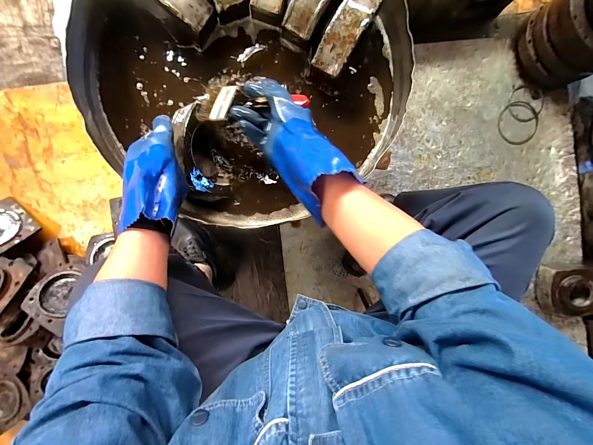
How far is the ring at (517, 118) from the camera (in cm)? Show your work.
Edge pixels: (517, 101), (517, 145)
Real size ~ 15.4 cm
Size in the image = 145 - 101 = 44 px
Focal length ~ 270 px
Distance = focal length * real size / size in the image = 270 * 15.4 / 44 = 94.5 cm
